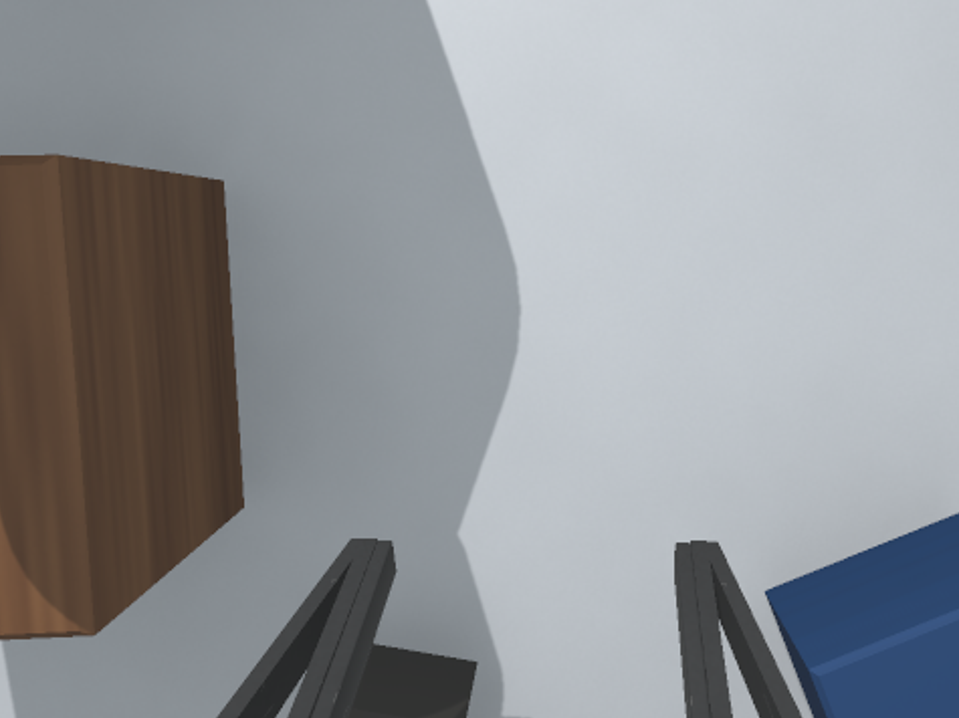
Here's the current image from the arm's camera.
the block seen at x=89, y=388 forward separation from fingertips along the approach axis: 0.6cm
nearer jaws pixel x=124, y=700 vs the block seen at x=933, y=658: The block seen at x=933, y=658
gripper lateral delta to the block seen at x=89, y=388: 5.5cm to the left
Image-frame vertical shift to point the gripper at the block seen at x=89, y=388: Up
